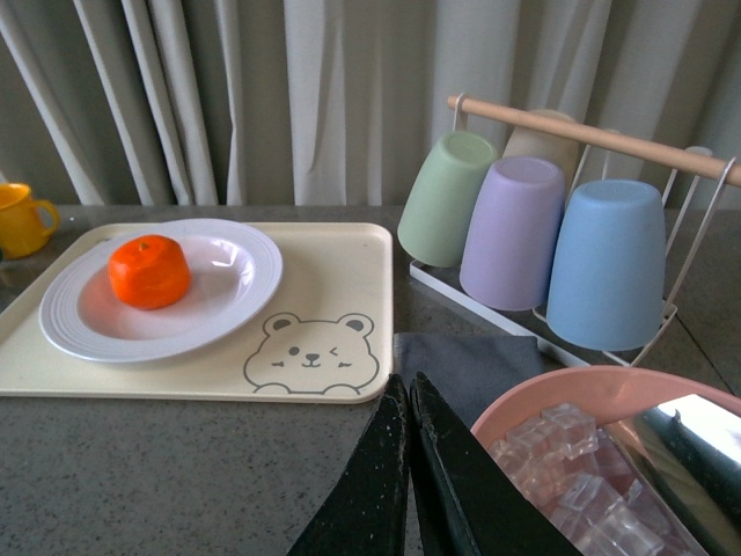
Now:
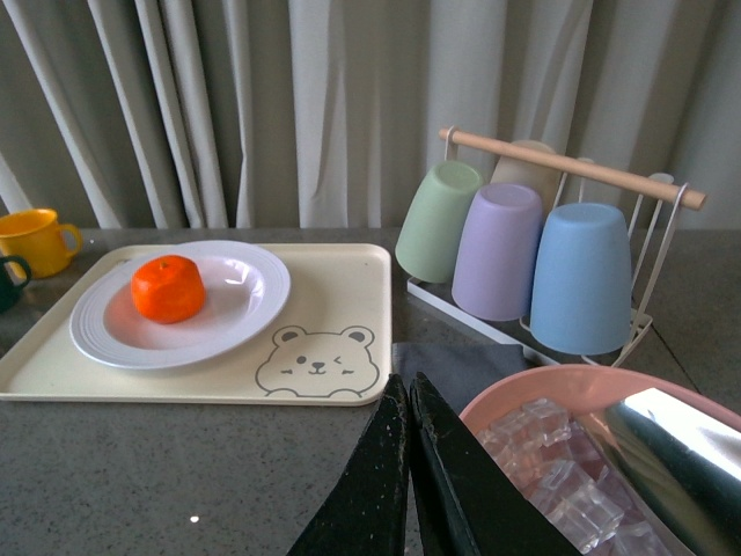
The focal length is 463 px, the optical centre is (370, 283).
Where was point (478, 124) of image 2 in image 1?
[489, 92]
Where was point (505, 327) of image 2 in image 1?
[517, 316]
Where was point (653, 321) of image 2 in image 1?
[678, 311]
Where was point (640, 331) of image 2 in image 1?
[665, 322]
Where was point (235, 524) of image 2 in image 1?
[217, 539]
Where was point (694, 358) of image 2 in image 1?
[722, 351]
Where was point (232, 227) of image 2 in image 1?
[222, 204]
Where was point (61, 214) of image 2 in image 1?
[38, 189]
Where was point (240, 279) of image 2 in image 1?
[228, 261]
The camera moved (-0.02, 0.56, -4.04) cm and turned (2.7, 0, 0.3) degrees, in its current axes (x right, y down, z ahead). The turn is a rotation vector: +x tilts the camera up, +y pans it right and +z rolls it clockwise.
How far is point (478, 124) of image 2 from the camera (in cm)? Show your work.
Same point in image 1: (489, 92)
Lens distortion: small
Without the rotation = (489, 92) rotated by (-2.7, 0, -0.3) degrees = (486, 116)
Disparity in x = 486 - 478 = 8 px, too small to triangulate
Depth by eye ≈ 56.5 cm
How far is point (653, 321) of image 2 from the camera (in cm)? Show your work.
Same point in image 1: (678, 311)
Lens distortion: small
Without the rotation = (678, 311) rotated by (-2.7, 0, -0.3) degrees = (679, 331)
Disparity in x = 679 - 653 = 26 px
Pixels from centre = 679 - 370 = 309 px
Depth = (focal length * move right - pixels from centre * move ahead) / disparity = (463 * (-0.02) - 309 * (-4.04)) / 26 = (-9.26 - (-1248.36)) / 26 = 1239.1 / 26 = 47.7 cm
